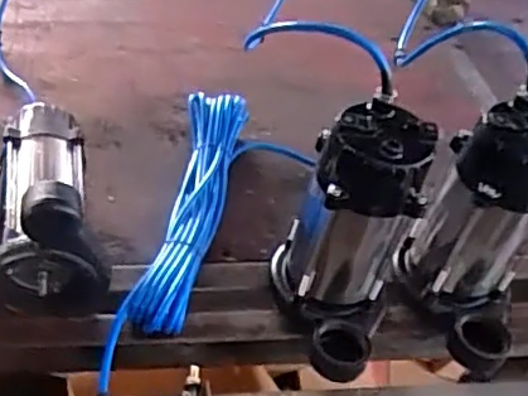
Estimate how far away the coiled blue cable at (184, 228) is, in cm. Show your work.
Opposite edges: (225, 92), (151, 335)
Real size ≈ 28.8 cm
Size in pixels = √((225 - 151)² + (335 - 92)²) = 254 px
Focal length ≈ 750 px
Distance = focal length × real size / size in pixels = 750 × 28.8 / 254 = 85.0 cm
